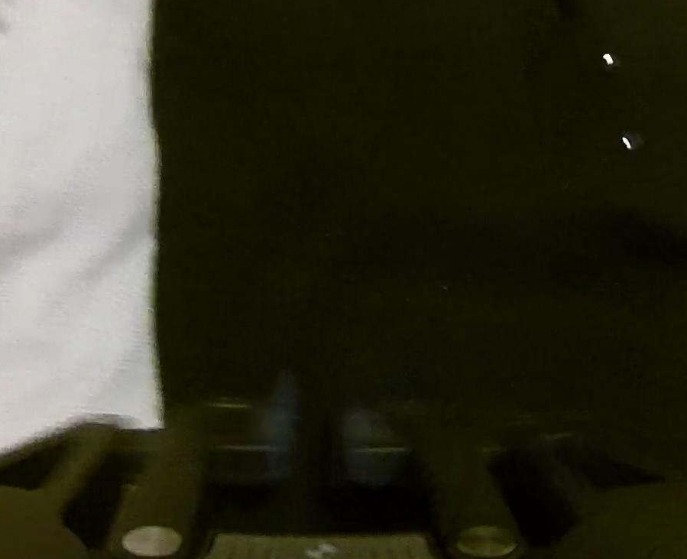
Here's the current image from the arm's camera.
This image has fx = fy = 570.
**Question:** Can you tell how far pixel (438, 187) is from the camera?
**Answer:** approximately 16.3 centimetres

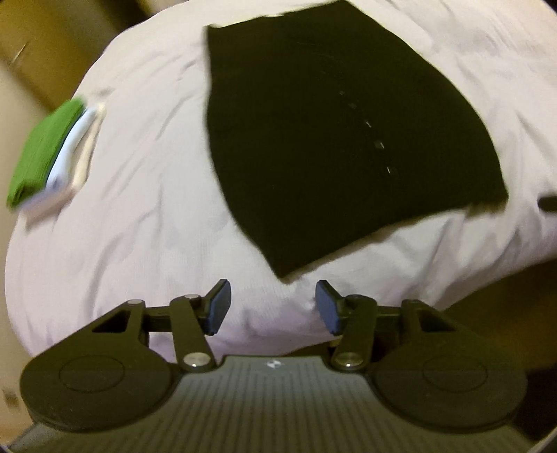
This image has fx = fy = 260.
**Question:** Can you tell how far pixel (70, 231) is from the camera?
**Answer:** approximately 37.1 centimetres

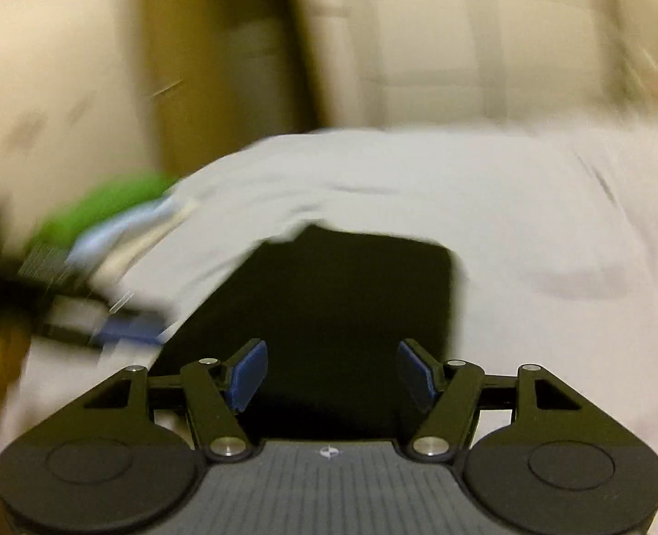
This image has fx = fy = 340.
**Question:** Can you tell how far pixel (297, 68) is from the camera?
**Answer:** approximately 268.9 centimetres

